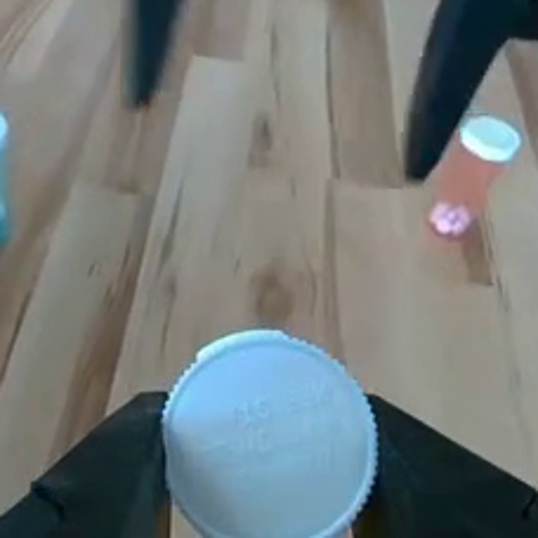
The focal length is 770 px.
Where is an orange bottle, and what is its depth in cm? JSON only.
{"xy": [487, 140], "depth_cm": 36.6}
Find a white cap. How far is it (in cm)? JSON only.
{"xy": [272, 442], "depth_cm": 9.6}
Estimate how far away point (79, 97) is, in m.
0.449
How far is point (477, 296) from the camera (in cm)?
38.4
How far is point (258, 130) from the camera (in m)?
0.451
